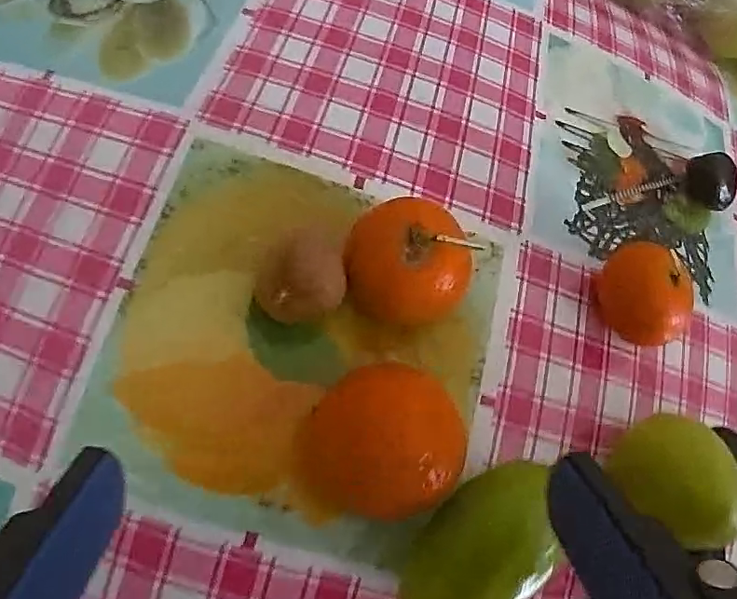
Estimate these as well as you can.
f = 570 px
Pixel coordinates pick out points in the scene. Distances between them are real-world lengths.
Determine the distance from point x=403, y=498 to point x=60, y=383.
My estimate is 4.0 inches.
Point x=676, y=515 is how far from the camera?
It's about 5.9 inches away.
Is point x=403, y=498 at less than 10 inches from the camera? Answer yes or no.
Yes.
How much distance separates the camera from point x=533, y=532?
Somewhere near 5.3 inches.
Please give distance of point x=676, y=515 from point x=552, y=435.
Straight line: 2.0 inches.
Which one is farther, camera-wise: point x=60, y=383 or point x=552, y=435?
That would be point x=552, y=435.
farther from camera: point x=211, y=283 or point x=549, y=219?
Point x=549, y=219, by depth.
